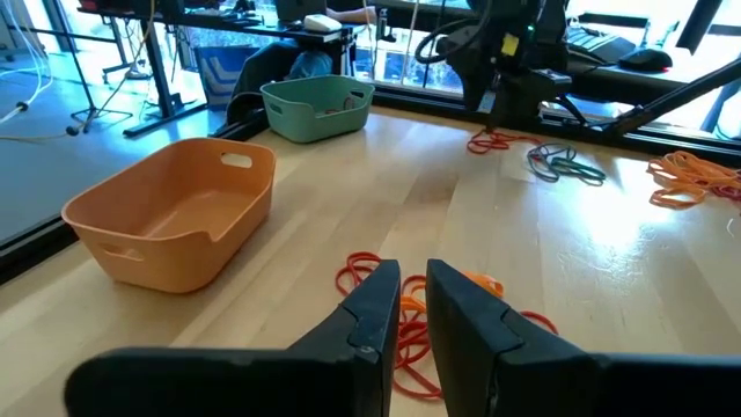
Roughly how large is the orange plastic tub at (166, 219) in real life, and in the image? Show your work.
Actual size ≈ 15.1 cm
Edge pixels: (100, 262), (273, 167)
Size in pixels = √((273 - 100)² + (262 - 167)²) = 197 px
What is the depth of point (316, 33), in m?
1.841
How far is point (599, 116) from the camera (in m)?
0.609
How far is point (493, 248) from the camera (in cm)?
34.4
